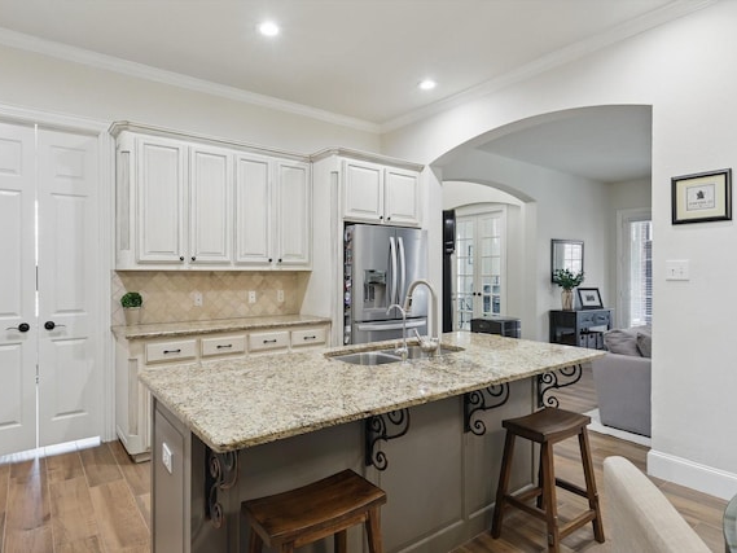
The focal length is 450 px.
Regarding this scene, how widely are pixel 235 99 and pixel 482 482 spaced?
366 centimetres

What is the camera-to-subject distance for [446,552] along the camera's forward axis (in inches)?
83.7

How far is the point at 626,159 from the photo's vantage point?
632cm

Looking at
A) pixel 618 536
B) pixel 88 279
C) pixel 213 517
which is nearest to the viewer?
pixel 618 536

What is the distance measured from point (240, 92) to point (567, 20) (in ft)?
8.82

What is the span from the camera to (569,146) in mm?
5700

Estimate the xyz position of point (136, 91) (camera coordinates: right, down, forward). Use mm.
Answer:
(-1857, -1482, 3583)

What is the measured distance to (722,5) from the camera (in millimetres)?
2677

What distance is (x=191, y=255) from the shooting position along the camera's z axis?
11.7ft

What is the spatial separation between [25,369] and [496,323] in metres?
5.03

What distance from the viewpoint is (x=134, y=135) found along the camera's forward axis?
3283mm

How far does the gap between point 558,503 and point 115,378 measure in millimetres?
3174

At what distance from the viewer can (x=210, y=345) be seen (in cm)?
339

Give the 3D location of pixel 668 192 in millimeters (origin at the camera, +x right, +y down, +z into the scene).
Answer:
(1889, -530, 2923)

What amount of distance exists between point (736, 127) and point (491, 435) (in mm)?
2216

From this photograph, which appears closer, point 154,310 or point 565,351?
point 565,351

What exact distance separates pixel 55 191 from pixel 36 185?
0.11 m

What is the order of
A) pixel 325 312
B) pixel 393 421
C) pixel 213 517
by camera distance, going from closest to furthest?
pixel 213 517 < pixel 393 421 < pixel 325 312

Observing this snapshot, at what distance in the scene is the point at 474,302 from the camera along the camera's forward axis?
24.7ft

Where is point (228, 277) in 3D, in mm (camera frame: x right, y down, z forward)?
(-1270, 12, 4084)

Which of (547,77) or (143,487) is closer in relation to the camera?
(143,487)

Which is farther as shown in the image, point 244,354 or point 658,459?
point 244,354

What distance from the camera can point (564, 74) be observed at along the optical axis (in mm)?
3457
